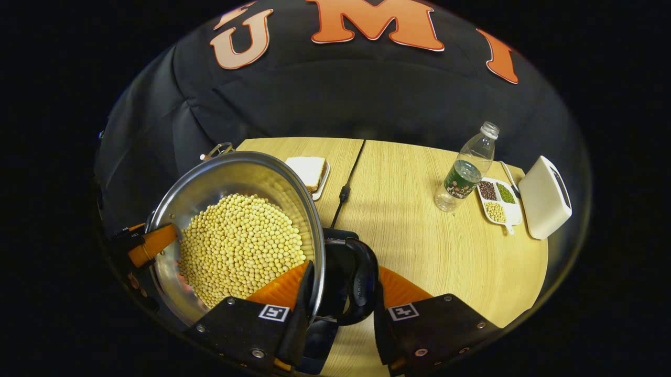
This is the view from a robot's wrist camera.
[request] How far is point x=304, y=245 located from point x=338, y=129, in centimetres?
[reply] about 52 cm
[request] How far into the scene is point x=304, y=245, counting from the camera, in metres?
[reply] about 0.17 m
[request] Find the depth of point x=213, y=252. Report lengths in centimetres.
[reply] about 18 cm
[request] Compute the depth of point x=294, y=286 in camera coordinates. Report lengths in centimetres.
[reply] about 10 cm
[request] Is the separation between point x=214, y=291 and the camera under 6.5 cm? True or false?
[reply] false
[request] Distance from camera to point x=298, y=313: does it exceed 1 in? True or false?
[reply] true
